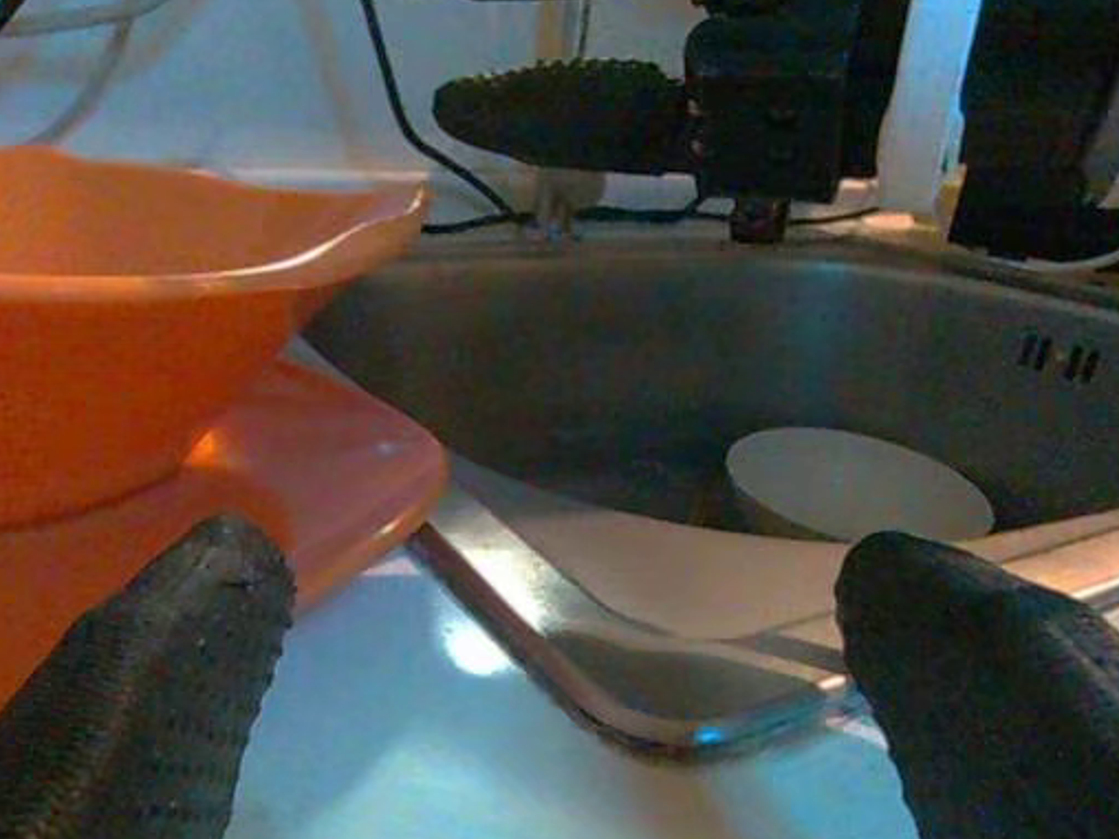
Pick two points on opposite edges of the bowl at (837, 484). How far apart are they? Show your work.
Physical span: about 16.0 cm
Opposite edges: (734, 484), (972, 484)
Apparent span = 972 - 734 = 238 px
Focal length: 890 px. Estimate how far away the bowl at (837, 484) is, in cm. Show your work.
Distance = focal length * physical span / apparent span = 890 * 16.0 / 238 = 59.8 cm
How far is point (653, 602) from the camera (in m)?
0.170
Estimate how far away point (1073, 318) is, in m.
0.529
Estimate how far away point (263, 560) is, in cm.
9.1
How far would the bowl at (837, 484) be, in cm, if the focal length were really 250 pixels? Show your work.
Distance = focal length * physical span / apparent span = 250 * 16.0 / 238 = 16.8 cm
